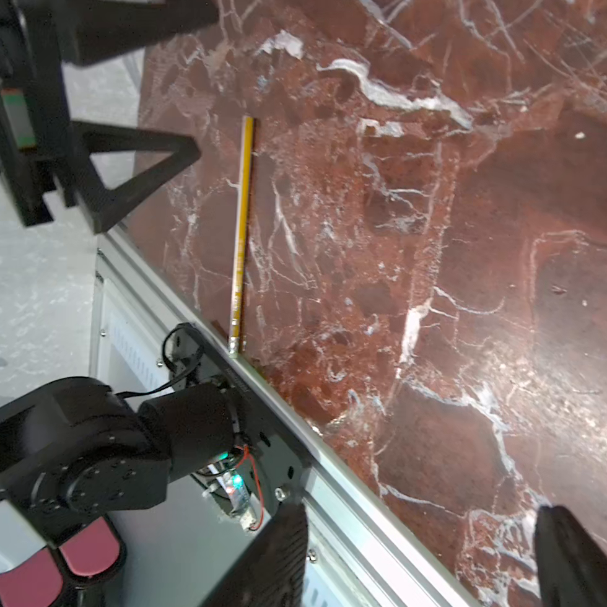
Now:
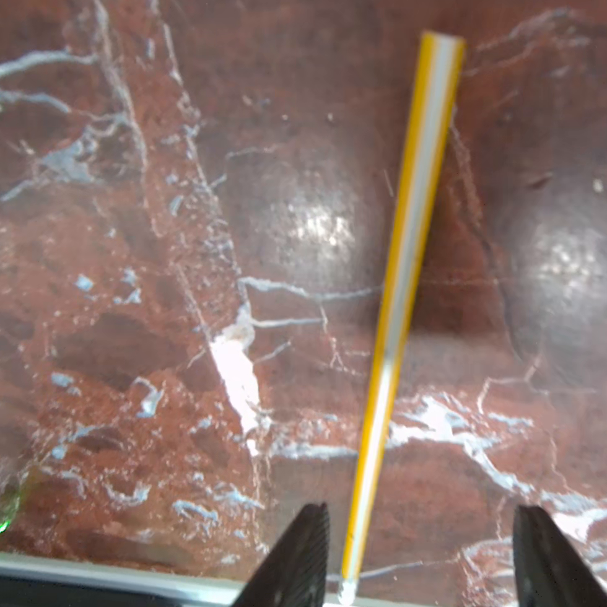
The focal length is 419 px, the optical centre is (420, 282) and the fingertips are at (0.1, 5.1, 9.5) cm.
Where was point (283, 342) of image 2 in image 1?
[436, 322]
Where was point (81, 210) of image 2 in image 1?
[395, 239]
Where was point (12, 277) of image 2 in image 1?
[360, 253]
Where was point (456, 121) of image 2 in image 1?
[535, 256]
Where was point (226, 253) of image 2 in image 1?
[434, 274]
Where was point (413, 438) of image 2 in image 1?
[470, 405]
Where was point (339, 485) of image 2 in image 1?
[425, 418]
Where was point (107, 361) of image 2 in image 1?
[368, 301]
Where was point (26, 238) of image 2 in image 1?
[373, 241]
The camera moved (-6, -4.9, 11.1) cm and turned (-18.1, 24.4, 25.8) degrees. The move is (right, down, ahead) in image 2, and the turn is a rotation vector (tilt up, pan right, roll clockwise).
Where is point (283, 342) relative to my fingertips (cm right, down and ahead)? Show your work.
In image 1: (436, 322)
Lens distortion: small
Without the rotation = (436, 322) rotated by (18.1, -24.4, -25.8) degrees = (238, 220)
Disparity in y = 220 - 342 = -122 px
Pixels from centre = 220 - 282 = -62 px
Depth = (focal length · move down - pixels from centre · move ahead) / disparity = (419 · (-4.9) - (-62) · 11.1) / (-122) = (-2053.1 - (-688.2)) / (-122) = -1364.9 / (-122) = 11.2 cm
Right of the camera = (x - centre x) · depth / focal length = (283 - 420) · 11.2 / 419 = -3.7 cm
Down from the camera = (y - centre y) · depth / focal length = (342 - 282) · 11.2 / 419 = 1.6 cm
From the fingertips = (right, down, depth) - fingertips = (-3.7, 1.6, 11.2) - (0.1, 5.1, 9.5) = (-3.8, -3.5, 1.7) cm
Between the fingers? no
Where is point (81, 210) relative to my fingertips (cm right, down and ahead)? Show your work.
In image 1: (395, 239)
Lens distortion: small, but non-square pixels can throw off triangulation
Estimated depth ≈ 9.5 cm
Right of the camera = (x - centre x) · depth / focal length = (81 - 420) · 9.5 / 419 = -7.7 cm
Down from the camera = (y - centre y) · depth / focal length = (210 - 282) · 9.5 / 419 = -1.6 cm
From the fingertips = (right, down, depth) - fingertips = (-7.7, -1.6, 9.5) - (0.1, 5.1, 9.5) = (-7.8, -6.7, 0.0) cm
Between the fingers? no
